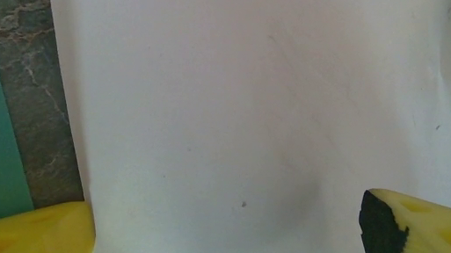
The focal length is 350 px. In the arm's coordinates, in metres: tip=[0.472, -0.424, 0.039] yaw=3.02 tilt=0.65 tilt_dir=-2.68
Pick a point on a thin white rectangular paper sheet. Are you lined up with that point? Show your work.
Thin white rectangular paper sheet: at (250, 43)
Going straight down, the gripper lands at: (194, 185)
Offset right in the image ≈ 0.021 m
Offset up in the image ≈ 0.044 m
Image right, in the arm's axes = (cos(yaw), sin(yaw)) = (cos(3.02), sin(3.02)) = (-0.993, 0.121)
Image up, in the arm's axes = (-sin(yaw), cos(yaw)) = (-0.121, -0.993)
Move = offset right × image right + offset up × image up = 0.021 × (-0.993, 0.121) + 0.044 × (-0.121, -0.993) = (-0.026, -0.041) m
New position = tip + move = (0.472, -0.424) + (-0.026, -0.041) = (0.446, -0.465) m
Distance to move = √((-0.026)² + (-0.041)²) = 0.049 m
Lined up (within 0.02 m)? 0.049 ≥ 0.02, so no
